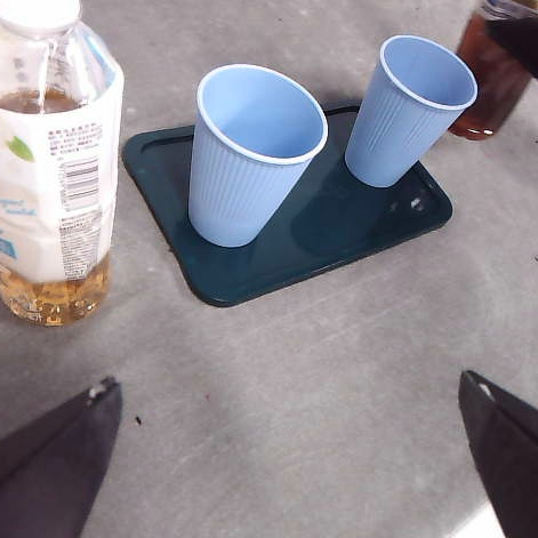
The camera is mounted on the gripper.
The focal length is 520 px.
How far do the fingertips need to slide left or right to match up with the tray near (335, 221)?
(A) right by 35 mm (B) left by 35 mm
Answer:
A
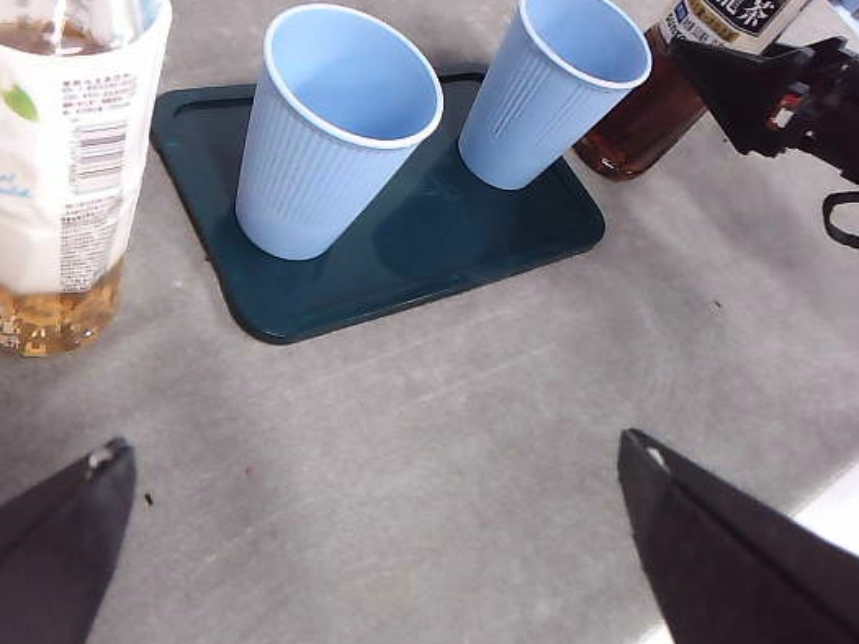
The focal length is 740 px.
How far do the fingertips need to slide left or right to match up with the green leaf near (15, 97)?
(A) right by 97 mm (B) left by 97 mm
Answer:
B
